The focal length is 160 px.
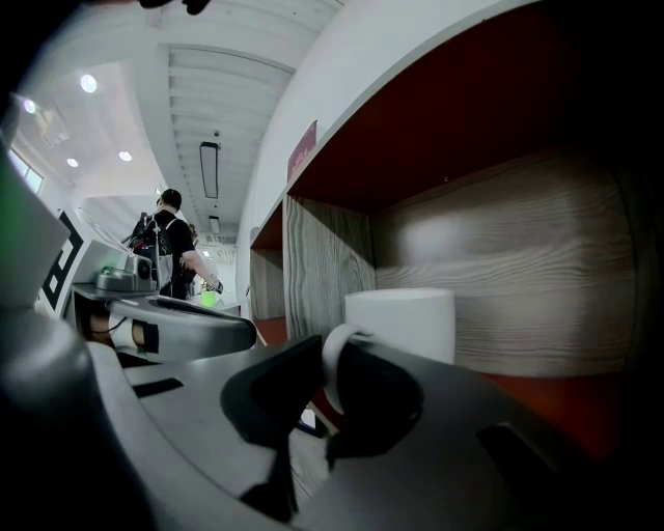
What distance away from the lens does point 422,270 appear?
0.547ft

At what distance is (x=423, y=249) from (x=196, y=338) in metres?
0.223

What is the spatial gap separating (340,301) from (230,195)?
3380mm

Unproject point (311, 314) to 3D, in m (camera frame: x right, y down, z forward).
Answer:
(-0.021, 0.055, 0.159)

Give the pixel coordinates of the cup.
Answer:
(404, 325)

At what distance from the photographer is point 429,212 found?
0.159m

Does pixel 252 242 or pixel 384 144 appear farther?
pixel 252 242

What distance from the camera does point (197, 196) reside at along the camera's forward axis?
2388 millimetres

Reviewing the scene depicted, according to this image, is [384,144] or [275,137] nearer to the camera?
[384,144]

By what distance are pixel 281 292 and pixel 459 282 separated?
418 millimetres

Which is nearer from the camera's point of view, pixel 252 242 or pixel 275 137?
pixel 252 242

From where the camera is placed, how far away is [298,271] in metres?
0.157

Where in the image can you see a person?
[184,236]

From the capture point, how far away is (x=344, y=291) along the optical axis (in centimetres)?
18.8

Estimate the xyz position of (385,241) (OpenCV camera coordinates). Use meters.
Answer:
(0.075, -0.029, 0.211)

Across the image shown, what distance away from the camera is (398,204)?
0.191 metres

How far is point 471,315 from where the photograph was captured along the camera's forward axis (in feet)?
0.389

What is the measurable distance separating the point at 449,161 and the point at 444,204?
50 millimetres

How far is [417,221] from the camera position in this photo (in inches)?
6.76
